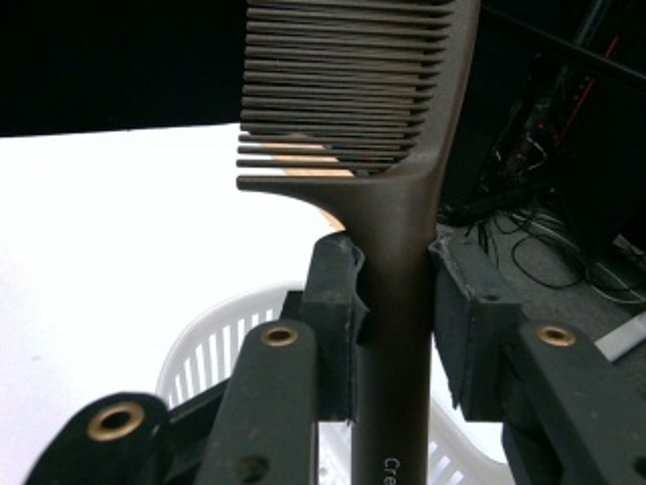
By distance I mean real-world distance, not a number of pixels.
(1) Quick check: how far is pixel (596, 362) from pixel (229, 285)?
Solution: 11.0 inches
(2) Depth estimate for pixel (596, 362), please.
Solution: 2.4 inches
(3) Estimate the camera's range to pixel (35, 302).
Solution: 11.1 inches
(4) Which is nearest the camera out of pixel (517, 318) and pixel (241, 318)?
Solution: Pixel (517, 318)
